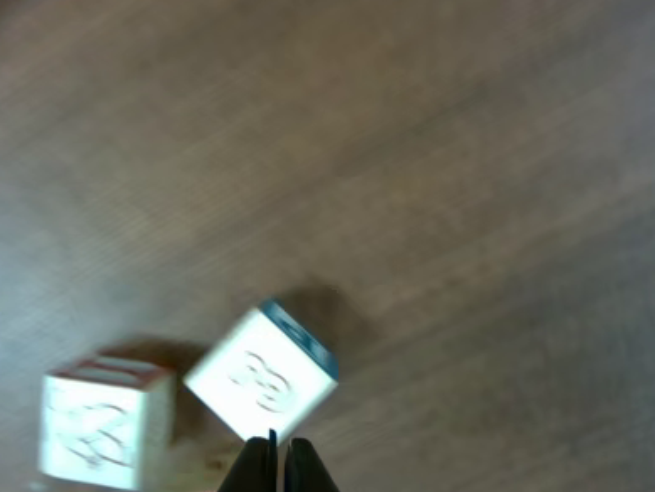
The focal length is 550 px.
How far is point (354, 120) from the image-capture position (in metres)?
0.174

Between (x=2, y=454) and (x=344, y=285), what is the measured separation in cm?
13.4

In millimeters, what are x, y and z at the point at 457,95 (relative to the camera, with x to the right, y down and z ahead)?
(40, -46, 174)

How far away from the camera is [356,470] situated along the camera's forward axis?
0.586 ft

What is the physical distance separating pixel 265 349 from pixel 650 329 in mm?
120

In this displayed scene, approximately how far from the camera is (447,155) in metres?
0.174

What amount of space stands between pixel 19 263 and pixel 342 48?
5.07 inches

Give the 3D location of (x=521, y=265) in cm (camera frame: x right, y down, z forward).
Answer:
(6.0, 0.6, 17.6)

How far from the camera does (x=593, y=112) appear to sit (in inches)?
6.84

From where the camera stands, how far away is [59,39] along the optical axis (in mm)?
174

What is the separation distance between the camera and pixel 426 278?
0.176 m

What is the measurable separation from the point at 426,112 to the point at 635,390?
0.355 feet

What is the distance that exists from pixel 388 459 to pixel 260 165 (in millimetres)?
104

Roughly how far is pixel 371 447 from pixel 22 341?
0.406 feet

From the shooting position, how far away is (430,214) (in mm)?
175

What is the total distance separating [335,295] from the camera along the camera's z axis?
17.7 centimetres

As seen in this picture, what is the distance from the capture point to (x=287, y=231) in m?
0.176

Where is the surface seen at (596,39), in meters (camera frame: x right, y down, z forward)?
(0.081, -0.062, 0.173)
